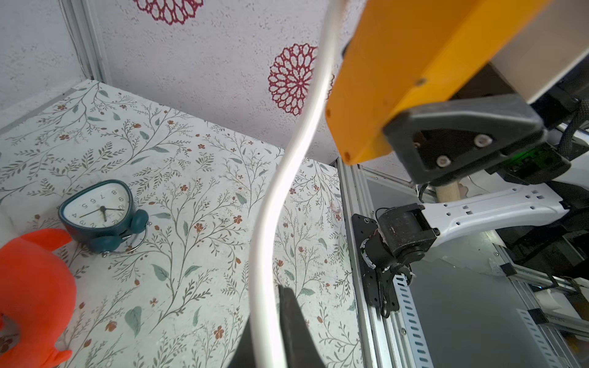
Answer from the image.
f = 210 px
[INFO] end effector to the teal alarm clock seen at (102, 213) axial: 179 millimeters
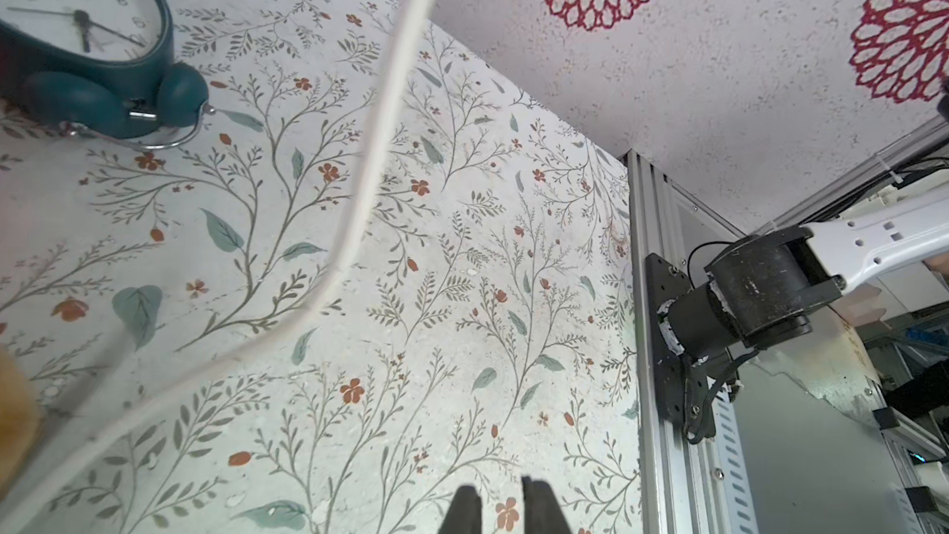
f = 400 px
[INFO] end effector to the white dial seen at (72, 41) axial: 168 millimeters
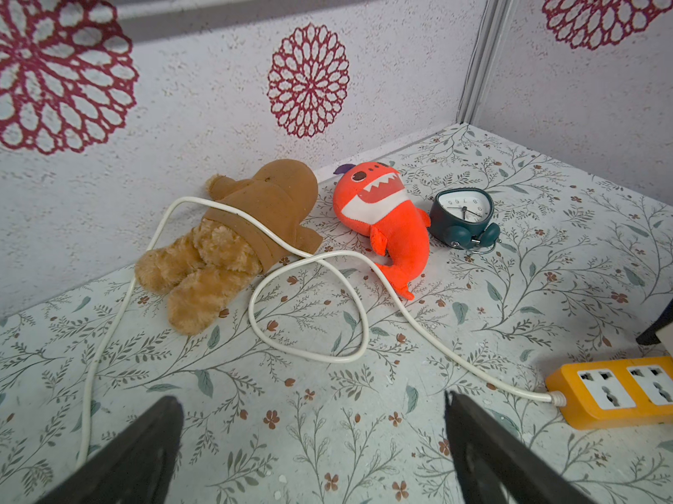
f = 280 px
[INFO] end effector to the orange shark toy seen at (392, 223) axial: 312 millimeters
